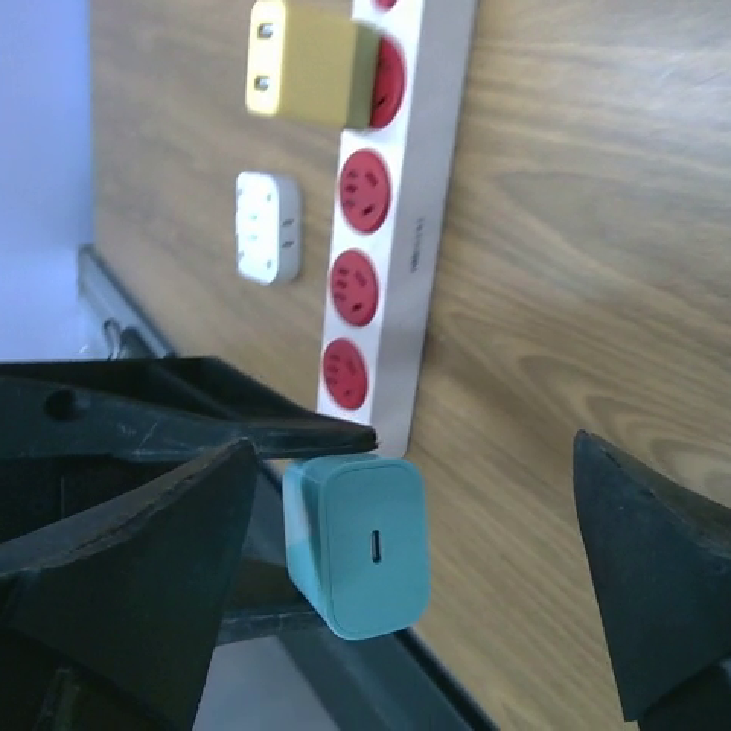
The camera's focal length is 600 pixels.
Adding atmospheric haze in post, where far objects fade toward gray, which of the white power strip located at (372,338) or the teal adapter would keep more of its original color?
the teal adapter
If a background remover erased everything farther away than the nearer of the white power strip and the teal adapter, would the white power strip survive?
no
